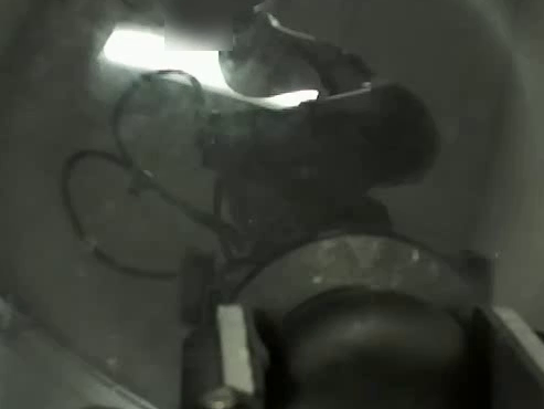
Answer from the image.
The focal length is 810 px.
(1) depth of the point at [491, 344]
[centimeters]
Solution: 16.0 centimeters
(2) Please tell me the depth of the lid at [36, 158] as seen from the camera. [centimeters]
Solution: 20.8 centimeters
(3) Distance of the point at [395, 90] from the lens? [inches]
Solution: 8.1 inches
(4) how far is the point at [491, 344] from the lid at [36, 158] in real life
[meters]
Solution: 0.121 meters
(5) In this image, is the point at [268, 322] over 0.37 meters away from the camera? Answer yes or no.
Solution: No
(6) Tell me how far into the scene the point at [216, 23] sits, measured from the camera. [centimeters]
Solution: 20.0 centimeters
